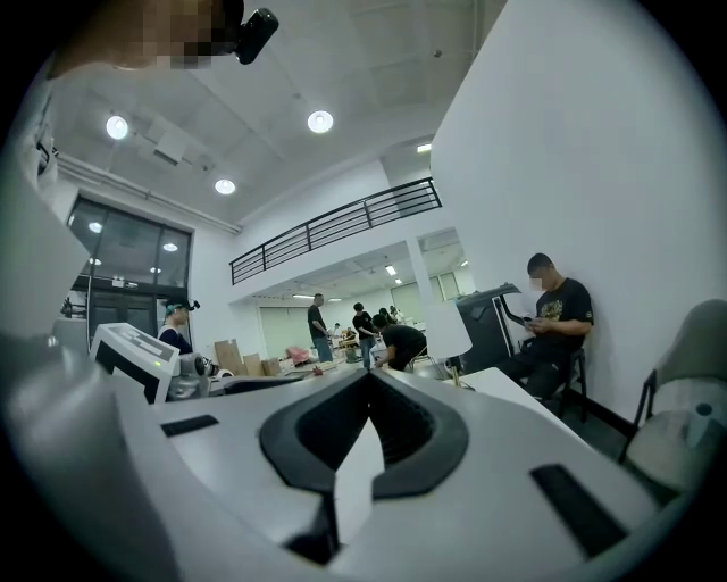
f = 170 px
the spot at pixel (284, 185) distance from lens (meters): 4.08
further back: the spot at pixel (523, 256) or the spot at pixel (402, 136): spot at pixel (402, 136)
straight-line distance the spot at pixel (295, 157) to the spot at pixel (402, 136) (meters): 2.80
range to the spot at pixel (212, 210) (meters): 4.00
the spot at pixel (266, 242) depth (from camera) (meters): 4.23
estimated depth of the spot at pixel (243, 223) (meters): 4.75
